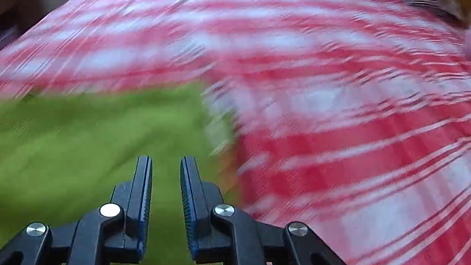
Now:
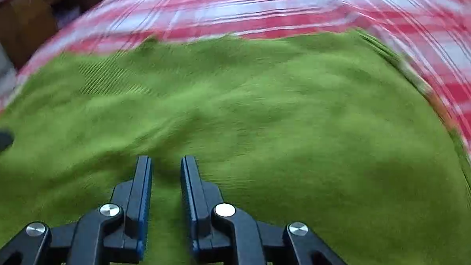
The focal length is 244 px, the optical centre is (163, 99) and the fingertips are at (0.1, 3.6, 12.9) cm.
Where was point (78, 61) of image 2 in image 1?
out of view
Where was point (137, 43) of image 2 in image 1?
[28, 91]
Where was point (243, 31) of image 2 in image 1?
[105, 84]
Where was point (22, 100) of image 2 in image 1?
out of view
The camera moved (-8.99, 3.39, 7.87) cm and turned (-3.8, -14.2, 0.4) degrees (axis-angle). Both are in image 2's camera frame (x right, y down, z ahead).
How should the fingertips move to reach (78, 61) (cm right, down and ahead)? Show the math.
Match in image 1: out of view, so can't triangulate
Depth ≈ 27.8 cm
Right of the camera ≈ -10.2 cm
Down from the camera ≈ -4.6 cm
From the fingertips = (right, down, depth) - fingertips = (-10.2, -4.6, 27.8) - (0.1, 3.6, 12.9) = (-10.3, -8.2, 14.9) cm
Would the fingertips close on that exact spot? no
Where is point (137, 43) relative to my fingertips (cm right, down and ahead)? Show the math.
Match in image 1: (28, 91)
Lens distortion: too large to triangulate
Depth ≈ 31.4 cm
Right of the camera ≈ -3.4 cm
Down from the camera ≈ -7.4 cm
From the fingertips = (right, down, depth) - fingertips = (-3.4, -7.4, 31.4) - (0.1, 3.6, 12.9) = (-3.5, -11.0, 18.5) cm
Would the fingertips close on that exact spot? no
